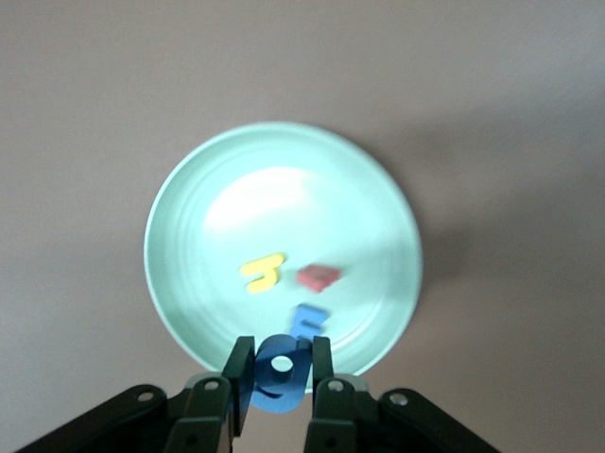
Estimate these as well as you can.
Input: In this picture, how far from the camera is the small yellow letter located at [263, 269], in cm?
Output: 28.1 centimeters from the camera.
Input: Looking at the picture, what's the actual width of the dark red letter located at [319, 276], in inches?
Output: I'd say 0.8 inches.
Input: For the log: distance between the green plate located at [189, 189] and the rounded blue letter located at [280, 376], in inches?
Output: Approximately 6.6 inches.
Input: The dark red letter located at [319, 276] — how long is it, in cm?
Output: 2.8 centimeters, roughly.
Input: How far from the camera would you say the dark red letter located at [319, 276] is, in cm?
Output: 27.3 centimeters, roughly.
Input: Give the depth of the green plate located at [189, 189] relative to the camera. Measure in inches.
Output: Around 10.6 inches.
